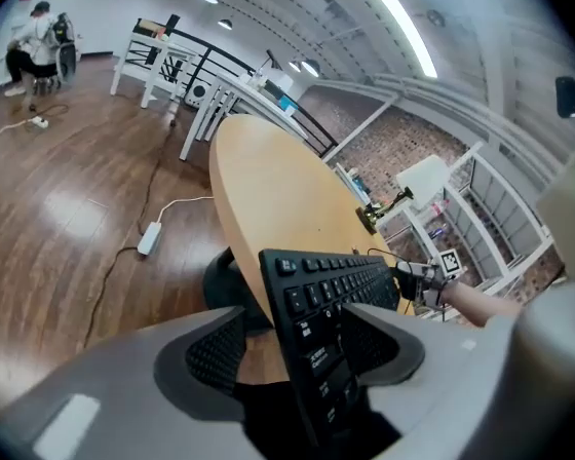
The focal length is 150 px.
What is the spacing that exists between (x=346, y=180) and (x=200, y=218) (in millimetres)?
1651

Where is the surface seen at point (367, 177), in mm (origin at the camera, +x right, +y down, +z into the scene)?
(1411, -933, 2540)

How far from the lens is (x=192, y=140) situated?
1.101m

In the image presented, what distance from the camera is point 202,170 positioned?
1.293m

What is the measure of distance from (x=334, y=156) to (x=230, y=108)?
2.374m

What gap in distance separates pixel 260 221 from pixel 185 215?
3.394 ft

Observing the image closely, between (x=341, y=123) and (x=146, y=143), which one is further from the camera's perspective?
(x=341, y=123)

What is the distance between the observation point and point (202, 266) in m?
0.854

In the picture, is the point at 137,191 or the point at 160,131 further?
the point at 160,131

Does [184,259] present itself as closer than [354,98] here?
Yes

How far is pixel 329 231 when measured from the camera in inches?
11.64

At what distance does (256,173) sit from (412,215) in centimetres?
155.5

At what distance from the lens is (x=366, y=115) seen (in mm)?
2946

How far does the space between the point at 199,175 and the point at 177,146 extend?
18.02 inches

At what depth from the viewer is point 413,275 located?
38.0 centimetres

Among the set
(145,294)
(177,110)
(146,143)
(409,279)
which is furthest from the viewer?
(177,110)

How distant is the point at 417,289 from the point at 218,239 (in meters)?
1.101

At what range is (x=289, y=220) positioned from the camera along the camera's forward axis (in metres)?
0.214

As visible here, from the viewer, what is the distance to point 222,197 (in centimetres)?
15.8

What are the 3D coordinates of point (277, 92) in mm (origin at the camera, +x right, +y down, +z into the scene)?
(-85, -1490, 1368)

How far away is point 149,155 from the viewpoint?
3.121ft

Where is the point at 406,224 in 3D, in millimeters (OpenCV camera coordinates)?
(1600, -79, 1839)

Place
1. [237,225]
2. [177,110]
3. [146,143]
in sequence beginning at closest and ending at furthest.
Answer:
[237,225]
[146,143]
[177,110]
